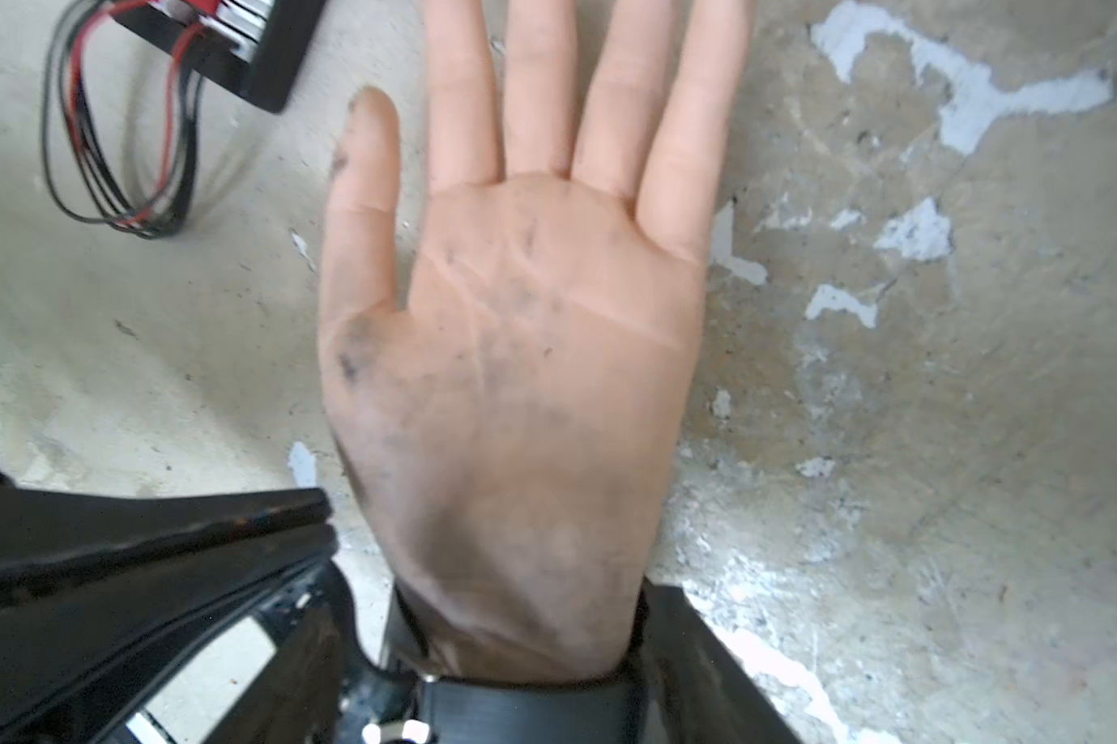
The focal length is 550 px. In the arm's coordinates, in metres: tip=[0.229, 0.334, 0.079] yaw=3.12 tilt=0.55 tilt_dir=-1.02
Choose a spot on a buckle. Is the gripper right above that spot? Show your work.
Buckle: pixel (394, 734)
Spot straight below the gripper: (523, 594)
Gap right in the picture ≈ -0.023 m
Gap up in the picture ≈ -0.026 m
Picture right, in the arm's axes = (cos(yaw), sin(yaw)) = (cos(3.12), sin(3.12)) = (-1.000, 0.022)
Picture up, in the arm's axes = (-sin(yaw), cos(yaw)) = (-0.022, -1.000)
Move = gap right · picture right + gap up · picture up = -0.023 · (-1.000, 0.022) + (-0.026) · (-0.022, -1.000) = (0.024, 0.025) m
New position = tip + move = (0.229, 0.334) + (0.024, 0.025) = (0.253, 0.359) m
Length of the move = √(0.024² + 0.025²) = 0.035 m
Lined up (within 0.02 m)? 0.035 ≥ 0.02, so no
